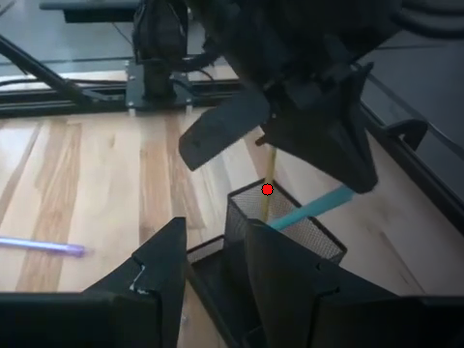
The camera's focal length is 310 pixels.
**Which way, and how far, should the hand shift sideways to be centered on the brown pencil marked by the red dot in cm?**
right: 7.0

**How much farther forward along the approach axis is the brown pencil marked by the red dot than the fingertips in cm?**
19.2

